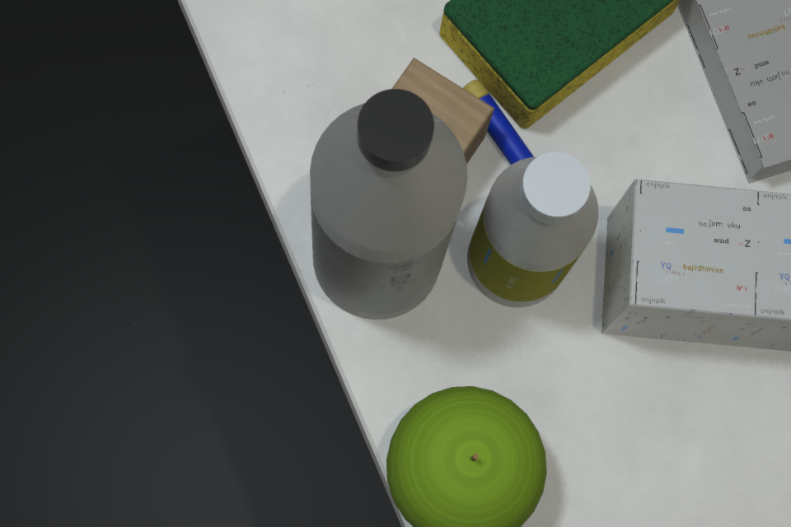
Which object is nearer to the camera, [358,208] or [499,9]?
[358,208]

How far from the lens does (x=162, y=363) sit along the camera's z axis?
160.3cm

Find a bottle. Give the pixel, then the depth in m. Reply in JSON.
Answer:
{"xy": [384, 204], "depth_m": 0.591}

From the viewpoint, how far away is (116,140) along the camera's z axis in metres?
1.66

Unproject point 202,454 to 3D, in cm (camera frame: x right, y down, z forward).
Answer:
(-21.3, 21.1, 158.1)

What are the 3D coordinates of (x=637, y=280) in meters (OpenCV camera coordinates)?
(0.117, 0.008, 0.693)

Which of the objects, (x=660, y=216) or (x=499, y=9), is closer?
(x=660, y=216)

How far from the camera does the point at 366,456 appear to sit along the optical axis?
158.9 cm

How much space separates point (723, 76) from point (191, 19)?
0.29 meters

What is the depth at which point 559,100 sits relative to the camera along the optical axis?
2.556ft

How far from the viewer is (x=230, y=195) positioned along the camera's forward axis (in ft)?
5.42

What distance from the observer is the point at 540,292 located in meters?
0.73

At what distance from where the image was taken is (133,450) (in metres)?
1.58

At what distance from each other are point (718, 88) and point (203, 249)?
93.8 centimetres

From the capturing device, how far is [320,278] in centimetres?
74.2

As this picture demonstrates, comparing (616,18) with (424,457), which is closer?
(424,457)

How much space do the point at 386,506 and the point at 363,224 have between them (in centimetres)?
101.5

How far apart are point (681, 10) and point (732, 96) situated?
65 mm
